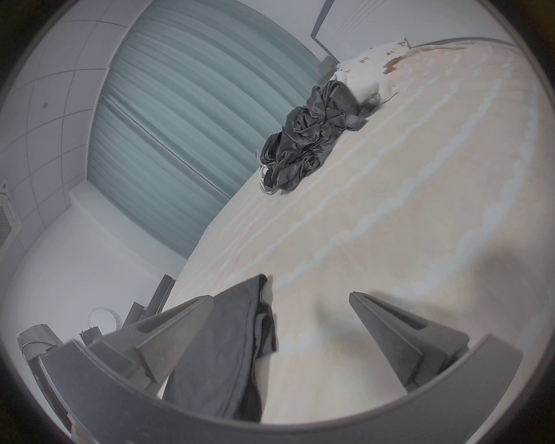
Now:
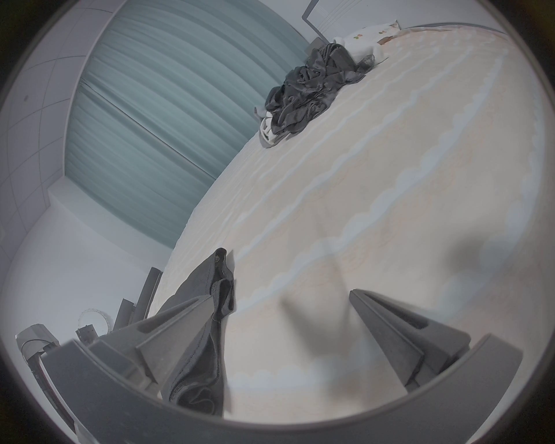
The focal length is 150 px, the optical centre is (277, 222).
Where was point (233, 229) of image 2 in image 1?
[223, 286]
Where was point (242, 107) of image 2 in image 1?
[256, 130]
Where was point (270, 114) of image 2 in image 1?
[265, 166]
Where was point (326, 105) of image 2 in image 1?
[320, 162]
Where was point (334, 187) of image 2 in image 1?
[286, 300]
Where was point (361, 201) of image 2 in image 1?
[294, 332]
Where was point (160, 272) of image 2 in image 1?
[173, 280]
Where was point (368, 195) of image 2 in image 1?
[300, 330]
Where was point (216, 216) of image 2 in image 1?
[218, 255]
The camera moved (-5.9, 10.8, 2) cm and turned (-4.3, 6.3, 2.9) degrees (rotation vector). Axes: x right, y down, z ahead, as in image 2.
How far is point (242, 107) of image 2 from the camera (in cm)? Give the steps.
In image 1: (256, 130)
Lens distortion: too large to triangulate
Depth by eye ~ 119.9 cm
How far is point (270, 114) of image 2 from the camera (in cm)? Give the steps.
In image 1: (265, 166)
Lens distortion: too large to triangulate
Depth by eye ~ 34.5 cm
